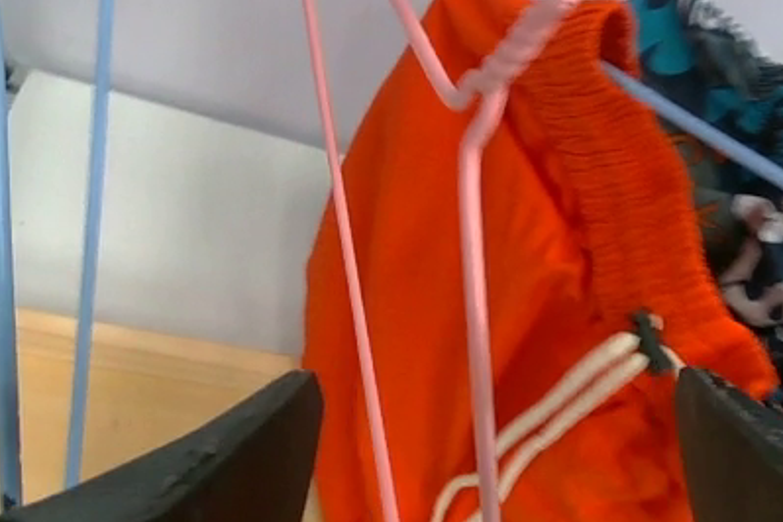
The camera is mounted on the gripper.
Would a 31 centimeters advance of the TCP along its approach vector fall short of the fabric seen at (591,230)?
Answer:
No
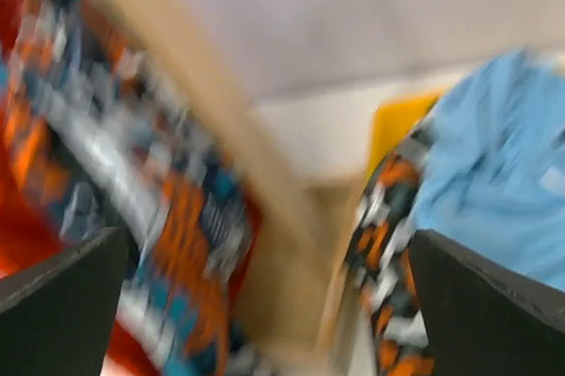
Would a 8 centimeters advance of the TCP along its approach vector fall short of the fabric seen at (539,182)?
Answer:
Yes
